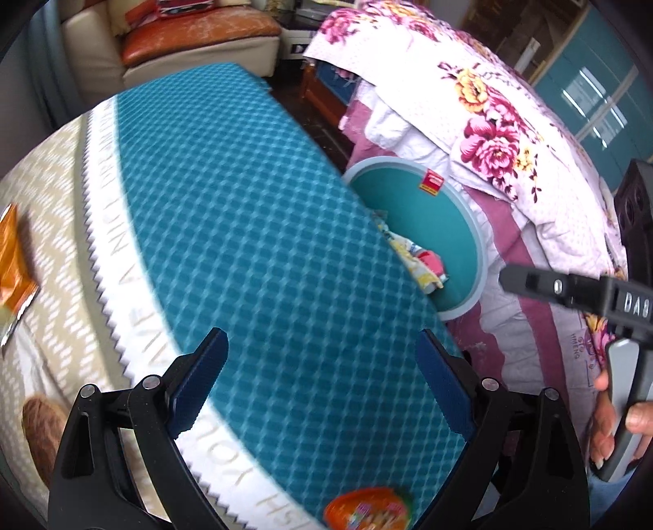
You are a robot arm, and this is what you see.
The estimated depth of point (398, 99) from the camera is 40.5 cm.
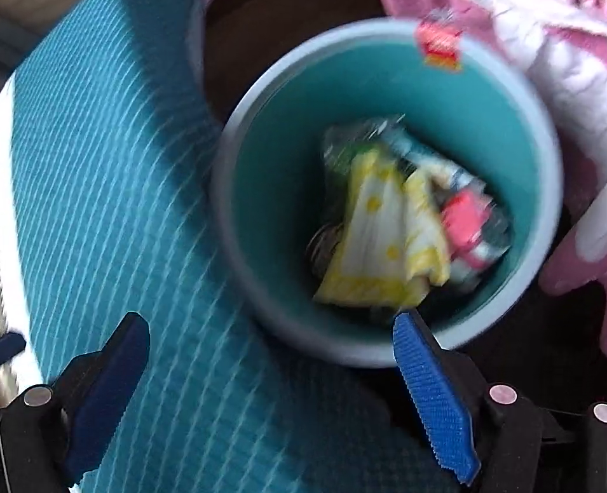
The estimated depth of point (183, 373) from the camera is 19.7 cm.
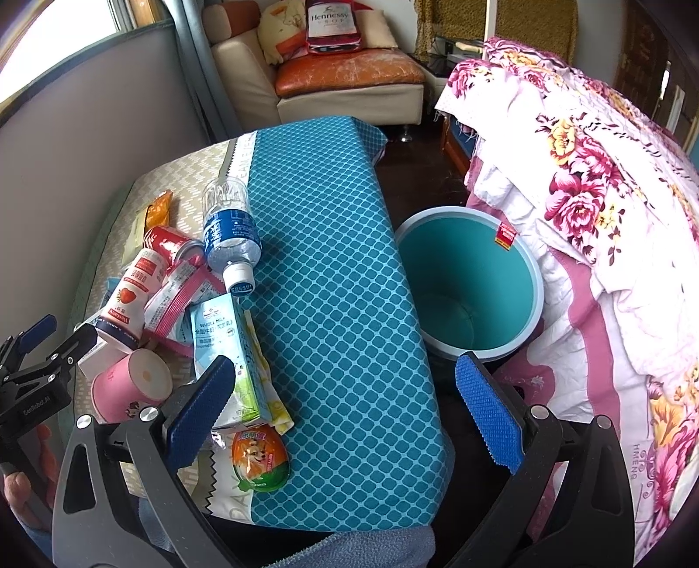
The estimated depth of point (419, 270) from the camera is 47.8 cm.
